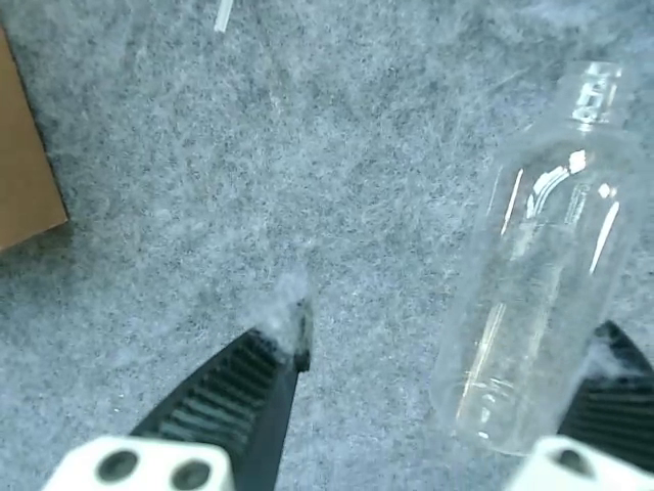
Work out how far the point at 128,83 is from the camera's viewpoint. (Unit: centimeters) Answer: 15.6 centimeters
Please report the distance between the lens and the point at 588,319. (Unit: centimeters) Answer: 16.2 centimeters
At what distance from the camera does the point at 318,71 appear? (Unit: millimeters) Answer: 147 millimeters
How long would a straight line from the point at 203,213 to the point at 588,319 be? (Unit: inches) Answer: 5.6 inches
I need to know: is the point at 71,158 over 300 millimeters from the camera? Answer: no
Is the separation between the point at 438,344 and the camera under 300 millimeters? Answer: yes
